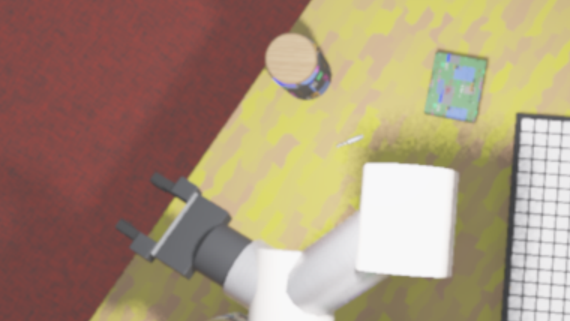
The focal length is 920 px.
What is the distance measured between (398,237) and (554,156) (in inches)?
17.75

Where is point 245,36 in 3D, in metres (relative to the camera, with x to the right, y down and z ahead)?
(-0.091, -0.289, 2.168)

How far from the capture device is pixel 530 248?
1247mm

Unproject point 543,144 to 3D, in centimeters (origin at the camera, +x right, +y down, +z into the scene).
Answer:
(36.1, -2.2, 125.6)

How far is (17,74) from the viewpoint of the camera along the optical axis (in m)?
2.266

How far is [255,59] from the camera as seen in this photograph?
7.081 ft

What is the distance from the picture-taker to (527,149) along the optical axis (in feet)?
4.133

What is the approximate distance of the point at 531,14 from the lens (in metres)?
1.292

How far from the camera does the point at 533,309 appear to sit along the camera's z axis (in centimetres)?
124.2

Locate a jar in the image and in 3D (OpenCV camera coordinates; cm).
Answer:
[299,66], at (1.9, -12.3, 121.0)

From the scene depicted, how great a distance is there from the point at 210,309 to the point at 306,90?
0.347 m

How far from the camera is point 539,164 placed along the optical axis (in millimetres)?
1255

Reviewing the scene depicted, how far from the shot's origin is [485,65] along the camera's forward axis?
4.169ft
